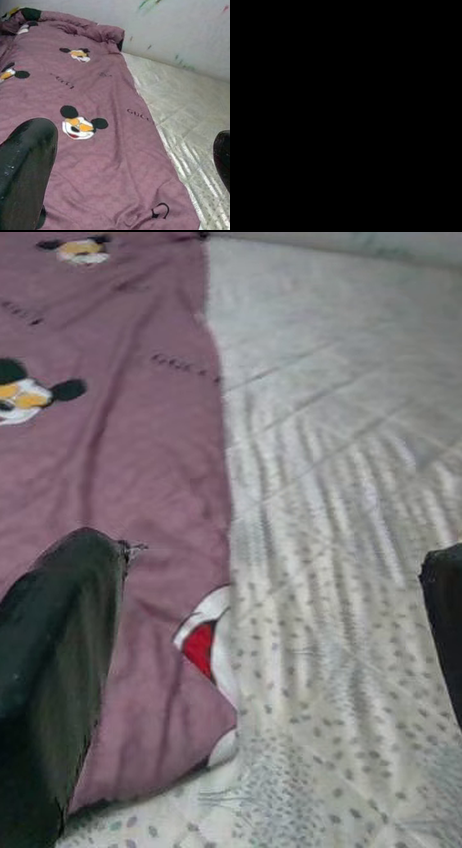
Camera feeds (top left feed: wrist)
1. Which has the larger depth value, the blanket seen at (82,158) or point (156,120)? Tell me briefly.
The more distant is point (156,120).
2. Compute the depth of point (51,27) in camera coordinates. Tell me briefly.
1.206 m.
3. Distance of point (74,116) from the lens? Tell me briefly.
I'd say 0.723 m.
